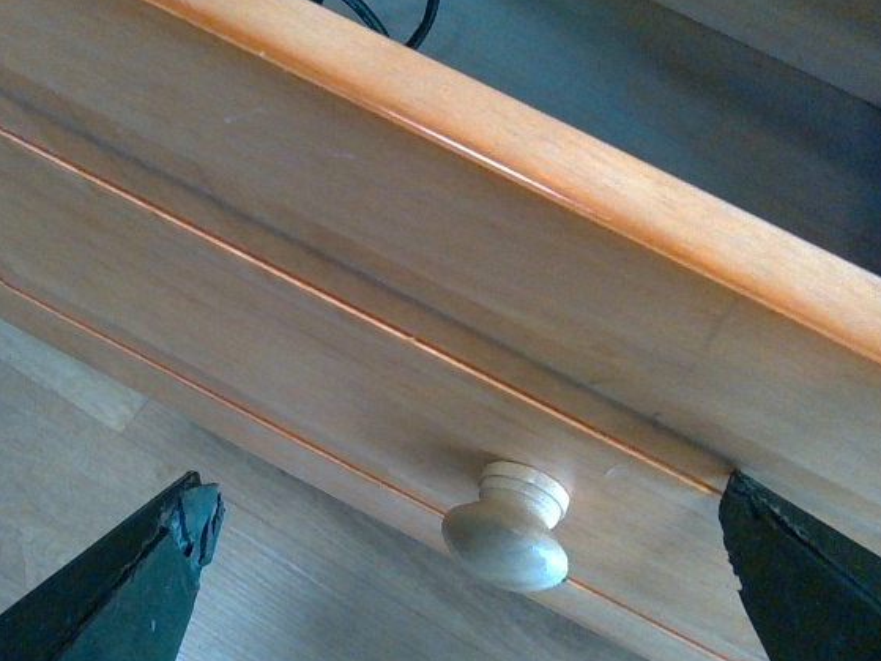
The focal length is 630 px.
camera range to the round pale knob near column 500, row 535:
110 millimeters
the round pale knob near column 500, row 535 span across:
21 millimeters
